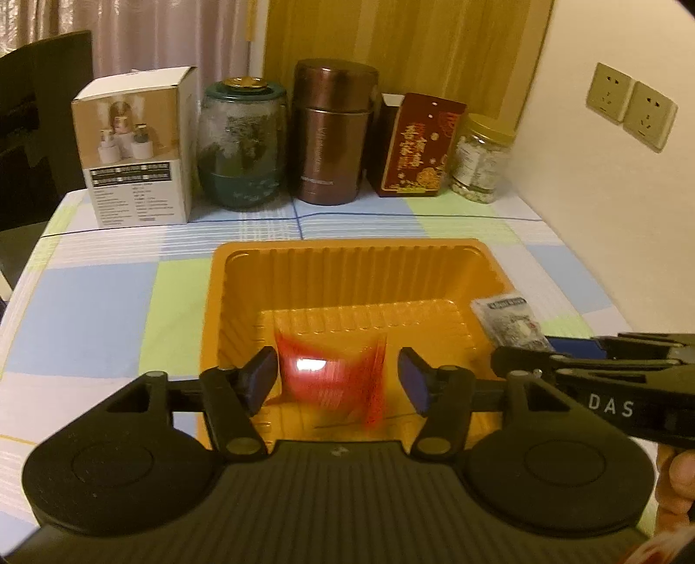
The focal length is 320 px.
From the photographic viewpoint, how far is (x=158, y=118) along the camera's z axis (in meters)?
0.277

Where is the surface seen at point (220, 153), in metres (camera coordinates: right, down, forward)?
(-0.145, -0.148, 0.358)

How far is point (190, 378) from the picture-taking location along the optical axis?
24.1 cm

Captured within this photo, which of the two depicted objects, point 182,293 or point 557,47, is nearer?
point 182,293

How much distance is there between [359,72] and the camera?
13.54 inches

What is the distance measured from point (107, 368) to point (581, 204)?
702 millimetres

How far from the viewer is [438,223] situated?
461 mm

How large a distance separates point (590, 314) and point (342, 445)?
18.66 inches

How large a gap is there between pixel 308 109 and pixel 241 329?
276 millimetres

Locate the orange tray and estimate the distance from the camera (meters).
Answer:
[348,265], 0.300 meters

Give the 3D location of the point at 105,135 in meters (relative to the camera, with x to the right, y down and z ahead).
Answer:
(-0.259, -0.155, 0.266)

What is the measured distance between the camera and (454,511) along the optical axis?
41mm

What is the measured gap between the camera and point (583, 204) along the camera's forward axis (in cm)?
44.3

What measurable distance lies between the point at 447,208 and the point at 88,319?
0.511 m

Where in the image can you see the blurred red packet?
(335, 380)

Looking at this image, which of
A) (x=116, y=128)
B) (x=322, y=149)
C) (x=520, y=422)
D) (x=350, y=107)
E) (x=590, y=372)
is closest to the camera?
(x=520, y=422)

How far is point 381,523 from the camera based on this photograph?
0.041 metres

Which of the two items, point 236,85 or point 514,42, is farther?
point 514,42

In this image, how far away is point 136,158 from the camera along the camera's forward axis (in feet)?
0.980
